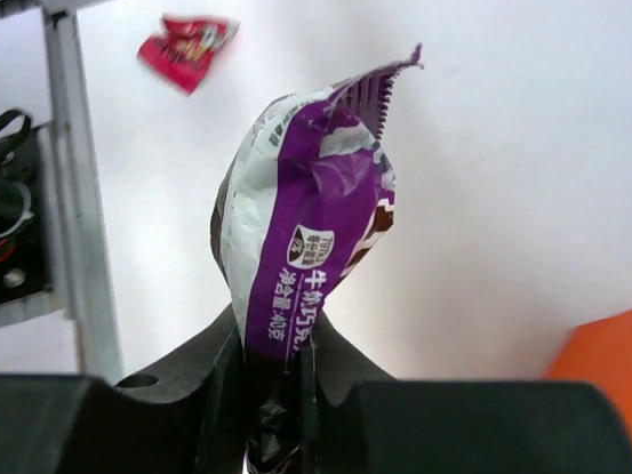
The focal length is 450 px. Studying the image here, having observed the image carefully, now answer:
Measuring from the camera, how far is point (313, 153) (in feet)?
0.277

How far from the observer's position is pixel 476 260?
0.438 metres

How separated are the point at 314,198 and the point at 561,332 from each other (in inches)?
15.97

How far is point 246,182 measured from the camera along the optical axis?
0.288 ft

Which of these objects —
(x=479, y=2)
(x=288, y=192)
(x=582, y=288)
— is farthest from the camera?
(x=479, y=2)

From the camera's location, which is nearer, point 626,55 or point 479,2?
point 626,55

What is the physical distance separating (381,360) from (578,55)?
40.5 centimetres

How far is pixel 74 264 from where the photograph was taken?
1.531ft

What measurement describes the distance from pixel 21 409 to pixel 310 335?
0.225 feet

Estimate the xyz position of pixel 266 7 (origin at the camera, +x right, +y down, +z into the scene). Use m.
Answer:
(-0.063, -0.292, 0.571)

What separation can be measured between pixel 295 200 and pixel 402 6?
21.90 inches

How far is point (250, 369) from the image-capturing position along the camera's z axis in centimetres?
9.8

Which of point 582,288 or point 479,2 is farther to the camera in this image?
point 479,2

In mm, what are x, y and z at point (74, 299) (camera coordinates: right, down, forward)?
(-252, 66, 453)

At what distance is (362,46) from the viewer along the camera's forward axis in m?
0.539

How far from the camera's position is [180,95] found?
0.532 metres

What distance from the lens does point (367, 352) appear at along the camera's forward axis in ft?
1.361

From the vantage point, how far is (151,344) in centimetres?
42.9

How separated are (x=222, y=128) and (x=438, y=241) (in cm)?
26.9

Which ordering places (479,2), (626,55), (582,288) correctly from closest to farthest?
1. (582,288)
2. (626,55)
3. (479,2)

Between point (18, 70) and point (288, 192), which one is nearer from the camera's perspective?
point (288, 192)

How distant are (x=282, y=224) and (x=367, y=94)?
0.112 ft

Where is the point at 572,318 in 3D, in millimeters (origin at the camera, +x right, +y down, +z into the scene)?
(233, 74, 414)
